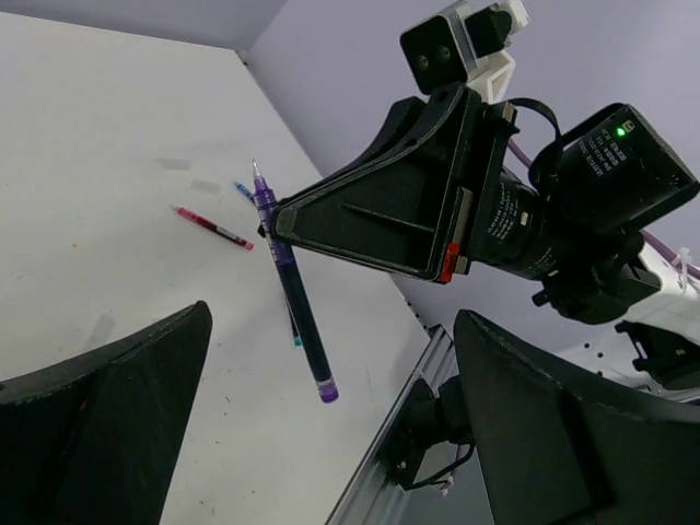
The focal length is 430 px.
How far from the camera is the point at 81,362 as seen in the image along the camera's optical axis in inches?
3.65

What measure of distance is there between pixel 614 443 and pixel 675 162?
215mm

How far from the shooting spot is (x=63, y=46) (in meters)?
0.53

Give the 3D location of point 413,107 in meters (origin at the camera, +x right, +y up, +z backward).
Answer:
(0.036, 0.088, -0.238)

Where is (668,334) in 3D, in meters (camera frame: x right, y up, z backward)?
(0.341, -0.073, -0.450)

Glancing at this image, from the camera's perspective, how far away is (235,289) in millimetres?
552

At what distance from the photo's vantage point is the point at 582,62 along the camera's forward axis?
0.66 metres

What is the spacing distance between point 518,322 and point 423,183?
27.83 inches

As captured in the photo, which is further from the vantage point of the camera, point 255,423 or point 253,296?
point 253,296

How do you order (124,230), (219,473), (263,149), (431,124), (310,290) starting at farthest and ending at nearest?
1. (263,149)
2. (310,290)
3. (124,230)
4. (219,473)
5. (431,124)

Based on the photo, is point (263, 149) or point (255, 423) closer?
point (255, 423)

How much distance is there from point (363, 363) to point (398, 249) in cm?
48.1

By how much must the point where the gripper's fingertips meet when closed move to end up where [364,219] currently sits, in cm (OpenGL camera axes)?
(1.4, 4.0, -5.7)

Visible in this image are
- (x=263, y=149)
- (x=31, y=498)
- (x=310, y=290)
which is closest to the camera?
(x=31, y=498)

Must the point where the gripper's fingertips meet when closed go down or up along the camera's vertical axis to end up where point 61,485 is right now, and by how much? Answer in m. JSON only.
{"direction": "down", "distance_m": 0.020}

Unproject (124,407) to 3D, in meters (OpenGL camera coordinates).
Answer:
(-0.049, -0.031, -0.093)

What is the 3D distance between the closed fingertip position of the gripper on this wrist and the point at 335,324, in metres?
0.52

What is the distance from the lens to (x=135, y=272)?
45.8 cm

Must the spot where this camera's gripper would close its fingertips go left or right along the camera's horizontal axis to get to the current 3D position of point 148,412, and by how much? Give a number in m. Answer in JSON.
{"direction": "left", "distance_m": 0.043}

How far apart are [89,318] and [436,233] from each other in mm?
352

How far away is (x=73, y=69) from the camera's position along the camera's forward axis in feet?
1.73

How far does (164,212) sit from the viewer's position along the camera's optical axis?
1.725 ft

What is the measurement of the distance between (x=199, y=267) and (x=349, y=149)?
0.46 meters

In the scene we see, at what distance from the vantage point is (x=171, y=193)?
1.800ft

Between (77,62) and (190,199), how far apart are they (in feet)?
0.71

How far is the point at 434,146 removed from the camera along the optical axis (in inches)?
8.41

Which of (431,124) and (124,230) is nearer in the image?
(431,124)
